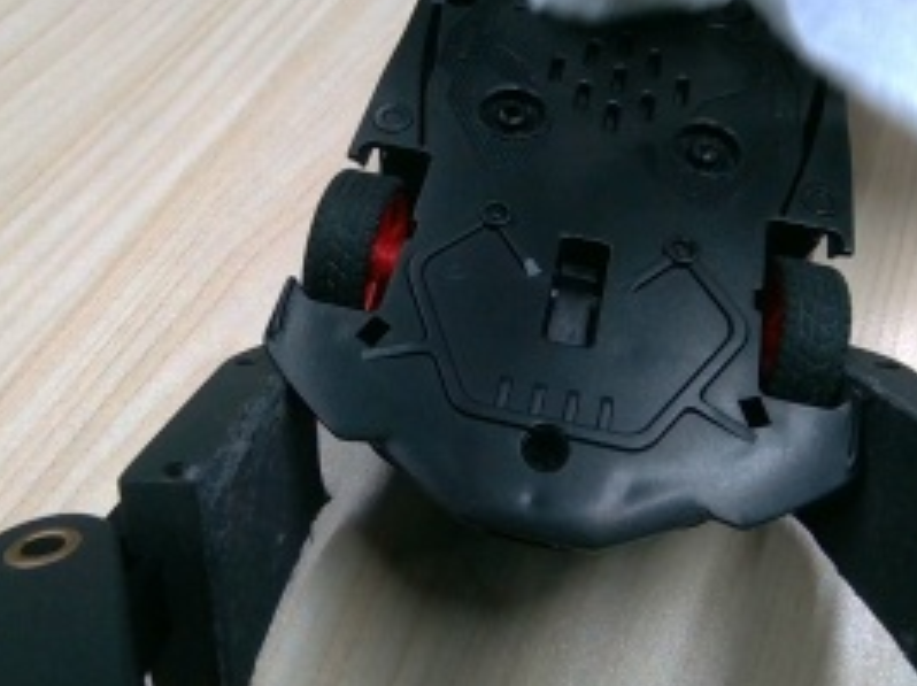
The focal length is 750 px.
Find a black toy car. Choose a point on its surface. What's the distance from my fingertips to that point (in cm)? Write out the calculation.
Where the fingertips would meet: pixel (553, 387), depth ≈ 11.4 cm
Black toy car: pixel (563, 318), depth ≈ 8.2 cm
Forward = object depth - fingertip depth = 8.2 - 11.4 = -3.2 cm
Right of the fingertips ≈ -0.1 cm
Down from the fingertips ≈ -1.0 cm
Distance = √(forward² + right² + down²) = √((-3.2)² + (-0.1)² + (-1.0)²) = 3.4 cm
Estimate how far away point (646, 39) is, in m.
0.096
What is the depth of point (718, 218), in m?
0.085
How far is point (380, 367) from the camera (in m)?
0.079
